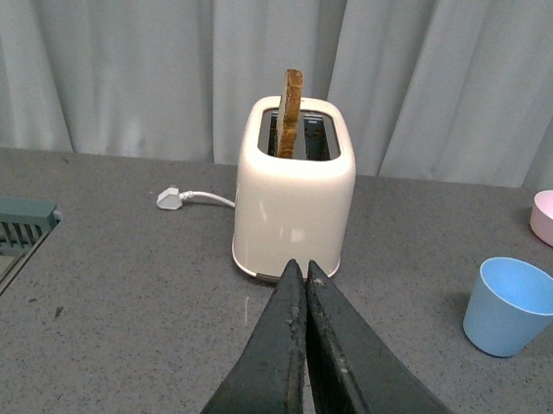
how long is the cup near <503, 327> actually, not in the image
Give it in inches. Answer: About 4 inches
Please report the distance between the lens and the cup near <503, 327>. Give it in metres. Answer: About 0.38 metres
